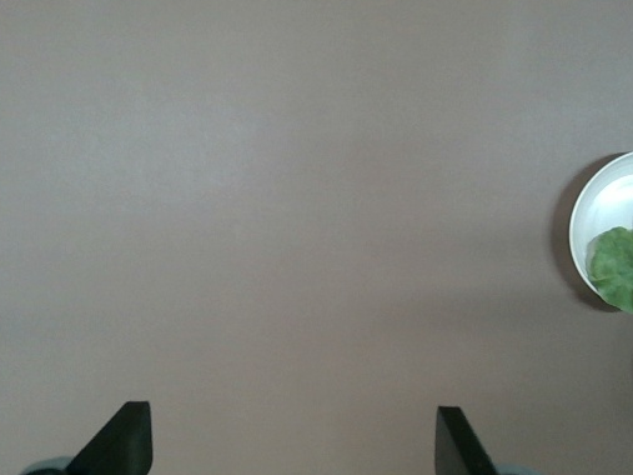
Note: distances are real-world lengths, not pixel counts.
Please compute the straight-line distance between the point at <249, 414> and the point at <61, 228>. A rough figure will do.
0.34 m
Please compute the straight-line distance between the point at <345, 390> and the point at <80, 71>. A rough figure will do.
0.53 m
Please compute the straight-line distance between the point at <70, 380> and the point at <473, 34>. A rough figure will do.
0.68 m
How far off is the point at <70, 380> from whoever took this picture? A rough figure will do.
Close to 0.64 m.
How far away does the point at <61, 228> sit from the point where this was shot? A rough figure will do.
The depth is 0.63 m.
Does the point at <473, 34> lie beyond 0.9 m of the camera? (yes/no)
no
